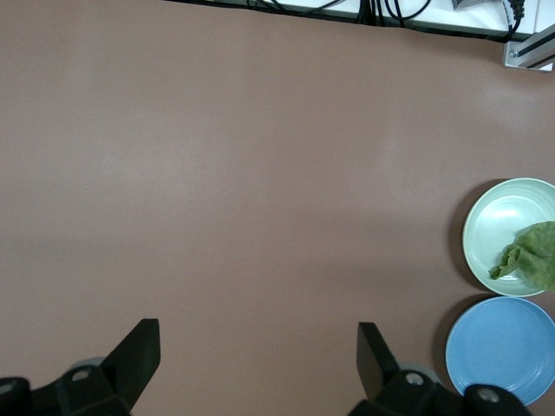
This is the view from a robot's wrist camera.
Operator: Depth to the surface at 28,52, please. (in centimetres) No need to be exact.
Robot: approx. 53 cm
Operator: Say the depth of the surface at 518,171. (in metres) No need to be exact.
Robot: approx. 0.57 m
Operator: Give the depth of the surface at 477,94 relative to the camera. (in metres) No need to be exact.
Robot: approx. 0.56 m
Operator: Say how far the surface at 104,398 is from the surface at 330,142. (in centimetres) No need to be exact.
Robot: approx. 51 cm
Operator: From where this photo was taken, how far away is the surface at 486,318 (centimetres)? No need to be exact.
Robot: approx. 57 cm
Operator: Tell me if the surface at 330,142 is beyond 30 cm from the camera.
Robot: yes
